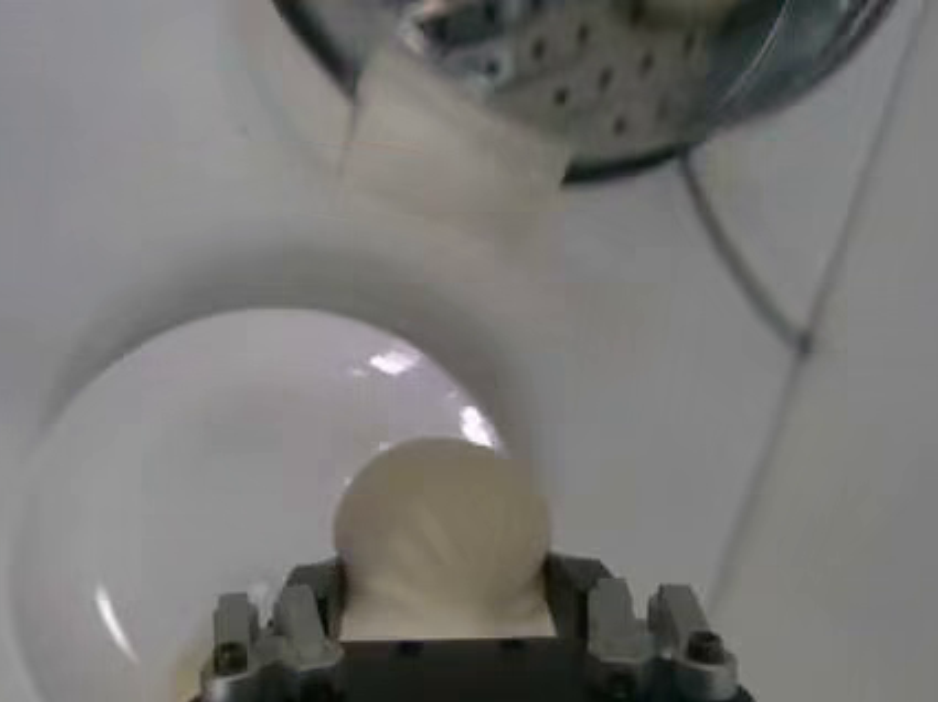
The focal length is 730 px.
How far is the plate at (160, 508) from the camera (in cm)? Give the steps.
Physical span ≈ 29.0 cm
Edge pixels: (36, 690), (373, 329)
Span in pixels = sqrt((373 - 36)^2 + (690 - 329)^2) = 494 px
Depth = focal length * physical span / span in pixels = 730 * 29.0 / 494 = 42.9 cm
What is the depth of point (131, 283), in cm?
43.4
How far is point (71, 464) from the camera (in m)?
0.415
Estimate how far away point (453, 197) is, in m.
0.287
